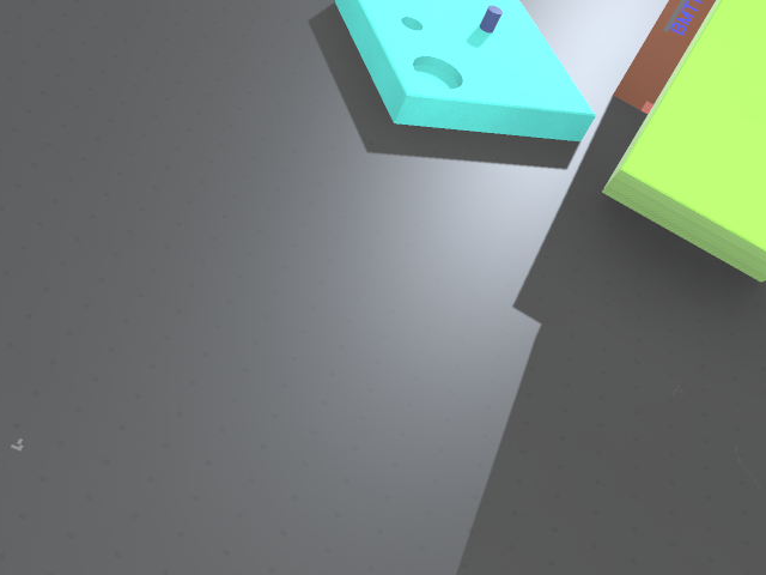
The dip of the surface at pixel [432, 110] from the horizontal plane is 90 degrees.
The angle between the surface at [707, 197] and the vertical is 42 degrees.
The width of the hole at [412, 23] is 7mm.
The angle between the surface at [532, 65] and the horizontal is 0 degrees.
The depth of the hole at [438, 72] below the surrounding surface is 3mm.
